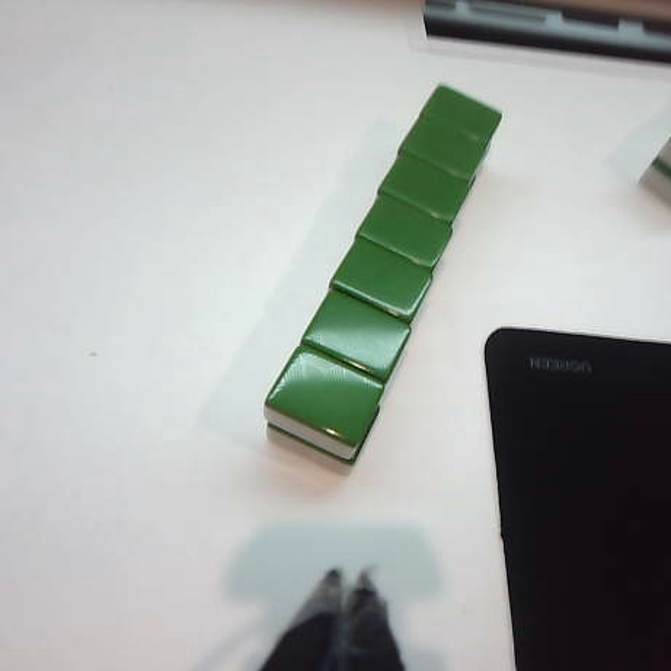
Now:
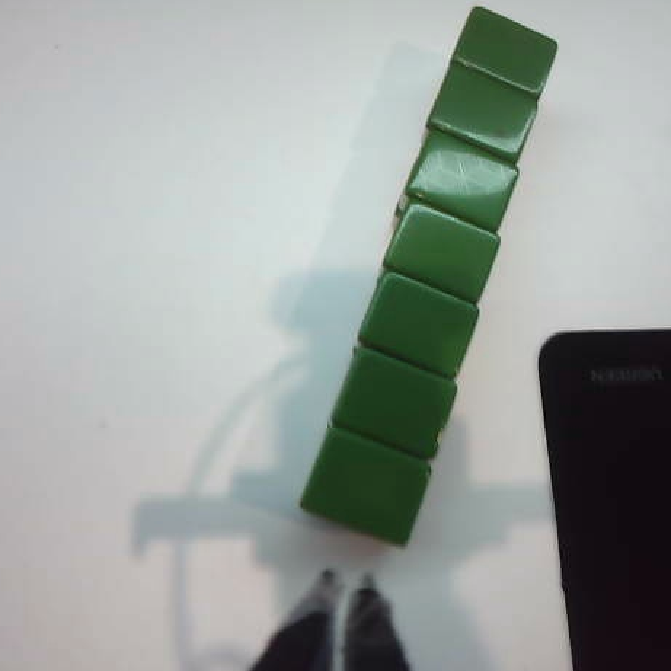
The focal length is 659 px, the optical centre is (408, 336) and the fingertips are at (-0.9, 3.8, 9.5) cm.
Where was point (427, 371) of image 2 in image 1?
[384, 313]
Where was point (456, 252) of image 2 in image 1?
[415, 232]
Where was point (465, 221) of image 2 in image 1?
[424, 214]
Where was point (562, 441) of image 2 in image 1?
[503, 412]
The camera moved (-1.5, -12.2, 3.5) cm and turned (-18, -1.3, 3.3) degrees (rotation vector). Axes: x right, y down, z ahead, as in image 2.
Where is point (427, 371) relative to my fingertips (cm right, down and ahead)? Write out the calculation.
Match in image 1: (384, 313)
Lens distortion: small
Corrected for the turn = (384, 313) rotated by (18, 1.3, -3.3) degrees = (390, 97)
Parallax in y = 97 − 371 = -274 px
Pixels from centre = 97 − 336 = -239 px
Depth = (focal length × move down − pixels from centre × move ahead) / parallax = (659 × (-12.2) − (-239) × 3.5) / (-274) = (-8039.8 − (-836.5)) / (-274) = -7203.3 / (-274) = 26.3 cm
Right of the camera = (x − centre x) × depth / focal length = (427 − 408) × 26.3 / 659 = 0.8 cm
Down from the camera = (y − centre y) × depth / focal length = (371 − 336) × 26.3 / 659 = 1.4 cm
Offset = (right, down, depth) − fingertips = (0.8, 1.4, 26.3) − (-0.9, 3.8, 9.5) = (1.7, -2.4, 16.8) cm
Is that point where the fingertips would close? no
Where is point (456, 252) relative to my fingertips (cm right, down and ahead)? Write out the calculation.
Match in image 1: (415, 232)
Lens distortion: small
Corrected for the turn = (415, 232) rotated by (18, 1.3, -3.3) degrees = (419, 0)
Parallax in y = 0 − 252 = -252 px
Pixels from centre = 0 − 336 = -336 px
Depth = (focal length × move down − pixels from centre × move ahead) / parallax = (659 × (-12.2) − (-336) × 3.5) / (-252) = (-8039.8 − (-1176)) / (-252) = -6863.8 / (-252) = 27.2 cm
Right of the camera = (x − centre x) × depth / focal length = (456 − 408) × 27.2 / 659 = 2.0 cm
Down from the camera = (y − centre y) × depth / focal length = (252 − 336) × 27.2 / 659 = -3.5 cm
Offset = (right, down, depth) − fingertips = (2.0, -3.5, 27.2) − (-0.9, 3.8, 9.5) = (2.9, -7.3, 17.7) cm
Is that point where the fingertips would close? no
